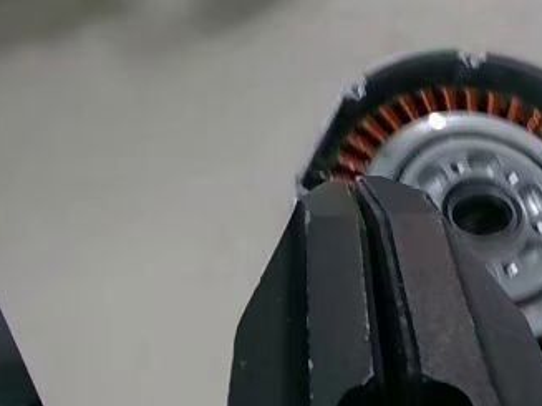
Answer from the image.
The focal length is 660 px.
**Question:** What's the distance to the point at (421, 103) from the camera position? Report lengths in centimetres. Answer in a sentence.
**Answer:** Measured from the camera, the point at (421, 103) is 17.3 centimetres away.

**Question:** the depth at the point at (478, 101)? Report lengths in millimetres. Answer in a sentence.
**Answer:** In this image, the depth of the point at (478, 101) is roughly 175 millimetres.

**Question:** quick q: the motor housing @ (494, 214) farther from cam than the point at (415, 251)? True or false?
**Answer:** True.

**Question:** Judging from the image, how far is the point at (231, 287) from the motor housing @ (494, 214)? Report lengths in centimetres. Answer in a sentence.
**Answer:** The estimated distance from the motor housing @ (494, 214) to the point at (231, 287) is 7.1 centimetres.

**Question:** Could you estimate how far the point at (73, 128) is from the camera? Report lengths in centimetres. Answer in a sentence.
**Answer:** The point at (73, 128) is at a depth of 19.6 centimetres.

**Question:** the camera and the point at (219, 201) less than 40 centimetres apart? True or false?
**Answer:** True.

